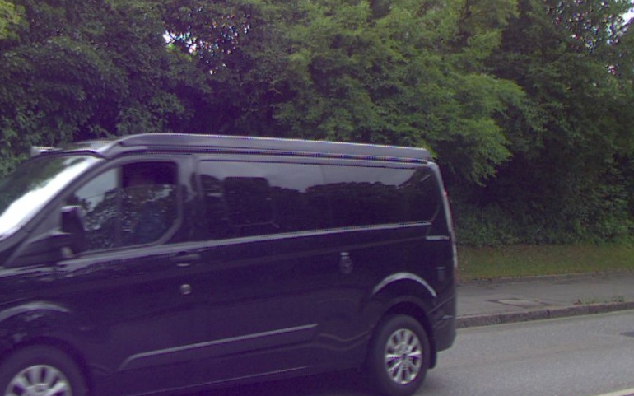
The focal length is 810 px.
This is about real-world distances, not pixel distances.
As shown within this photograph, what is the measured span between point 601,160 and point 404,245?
1611 centimetres

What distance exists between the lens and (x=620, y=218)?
24.0 metres

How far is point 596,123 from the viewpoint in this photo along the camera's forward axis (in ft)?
64.9

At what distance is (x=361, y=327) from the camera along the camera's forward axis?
6716 millimetres

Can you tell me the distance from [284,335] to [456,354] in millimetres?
2084

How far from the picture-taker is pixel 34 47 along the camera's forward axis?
12168mm

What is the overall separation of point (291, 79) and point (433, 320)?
7.76 metres

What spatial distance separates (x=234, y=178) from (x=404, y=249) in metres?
1.62

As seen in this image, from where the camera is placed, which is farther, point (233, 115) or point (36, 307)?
point (233, 115)

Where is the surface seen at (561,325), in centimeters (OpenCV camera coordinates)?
(309, 160, 1148)

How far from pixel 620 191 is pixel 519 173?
4.09m

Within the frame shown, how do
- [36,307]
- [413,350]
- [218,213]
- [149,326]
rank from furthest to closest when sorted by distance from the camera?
[413,350] > [218,213] > [149,326] > [36,307]

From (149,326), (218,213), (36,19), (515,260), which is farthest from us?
(515,260)

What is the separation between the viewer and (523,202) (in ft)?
70.5

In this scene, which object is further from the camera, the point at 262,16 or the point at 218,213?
the point at 262,16

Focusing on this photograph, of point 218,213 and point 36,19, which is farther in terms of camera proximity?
point 36,19

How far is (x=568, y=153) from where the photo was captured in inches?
869

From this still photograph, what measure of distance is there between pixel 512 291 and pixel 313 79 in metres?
4.78

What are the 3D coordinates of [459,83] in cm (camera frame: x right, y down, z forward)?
(256, -207, 1603)

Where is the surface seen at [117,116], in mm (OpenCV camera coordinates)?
(-3352, -1328, 13305)

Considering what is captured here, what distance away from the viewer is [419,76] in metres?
14.7

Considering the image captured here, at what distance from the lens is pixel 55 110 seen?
502 inches

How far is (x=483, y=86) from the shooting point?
16.7m
